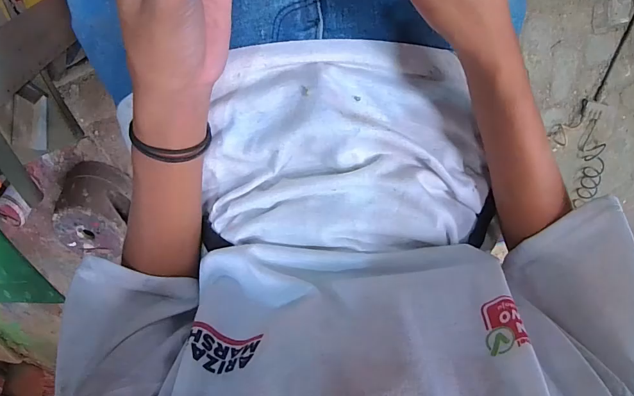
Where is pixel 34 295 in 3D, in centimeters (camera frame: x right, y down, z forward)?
(-28.7, 11.3, 32.4)

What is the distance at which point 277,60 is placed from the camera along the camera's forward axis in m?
0.253

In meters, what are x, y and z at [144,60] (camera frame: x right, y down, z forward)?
(-0.083, -0.063, 0.167)

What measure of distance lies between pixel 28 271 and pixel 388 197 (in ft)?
1.088

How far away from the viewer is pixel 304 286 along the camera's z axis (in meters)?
0.266

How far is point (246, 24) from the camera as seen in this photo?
24.3 cm

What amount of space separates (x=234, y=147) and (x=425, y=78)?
14.8 centimetres

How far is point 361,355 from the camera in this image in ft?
0.648

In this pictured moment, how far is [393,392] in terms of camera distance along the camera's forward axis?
174mm

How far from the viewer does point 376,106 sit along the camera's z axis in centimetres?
27.4

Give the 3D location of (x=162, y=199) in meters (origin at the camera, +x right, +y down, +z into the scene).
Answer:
(-0.101, 0.003, 0.245)

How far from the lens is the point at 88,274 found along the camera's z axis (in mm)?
268

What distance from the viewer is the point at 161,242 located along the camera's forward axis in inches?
10.65

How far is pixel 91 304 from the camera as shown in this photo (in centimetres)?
26.4
